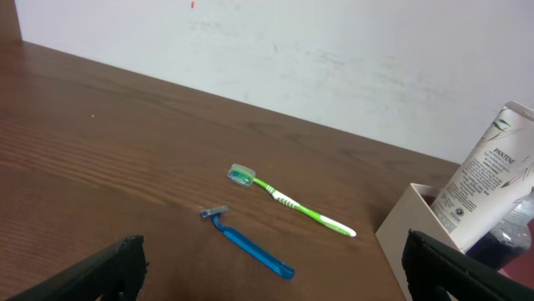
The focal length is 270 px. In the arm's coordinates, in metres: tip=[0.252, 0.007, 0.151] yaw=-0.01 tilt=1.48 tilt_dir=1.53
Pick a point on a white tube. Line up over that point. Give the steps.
White tube: at (492, 181)
Going straight down, the gripper lands: below the image
Error right in the image ≈ 0.209 m
Error up in the image ≈ 0.124 m
Image right, in the arm's axes = (cos(yaw), sin(yaw)) = (cos(-0.01), sin(-0.01)) = (1.000, -0.010)
Image up, in the arm's axes = (-sin(yaw), cos(yaw)) = (0.010, 1.000)
Move = error right * image right + error up * image up = 0.209 * (1.000, -0.010) + 0.124 * (0.010, 1.000) = (0.210, 0.122) m
Target = tip + move = (0.252, 0.007) + (0.210, 0.122) = (0.462, 0.129) m
Distance to move = sqrt(0.210^2 + 0.122^2) = 0.243 m
Lined up already (within 0.02 m)? 0.243 >= 0.02, so no
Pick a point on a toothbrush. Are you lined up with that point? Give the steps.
Toothbrush: at (242, 175)
Going straight down, the gripper lands: below the image
Error right in the image ≈ 0.008 m
Error up in the image ≈ 0.239 m
Image right, in the arm's axes = (cos(yaw), sin(yaw)) = (cos(-0.01), sin(-0.01)) = (1.000, -0.010)
Image up, in the arm's axes = (-sin(yaw), cos(yaw)) = (0.010, 1.000)
Move = error right * image right + error up * image up = 0.008 * (1.000, -0.010) + 0.239 * (0.010, 1.000) = (0.010, 0.239) m
Target = tip + move = (0.252, 0.007) + (0.010, 0.239) = (0.262, 0.246) m
Distance to move = sqrt(0.010^2 + 0.239^2) = 0.239 m
Lined up (within 0.02 m)? 0.239 >= 0.02, so no
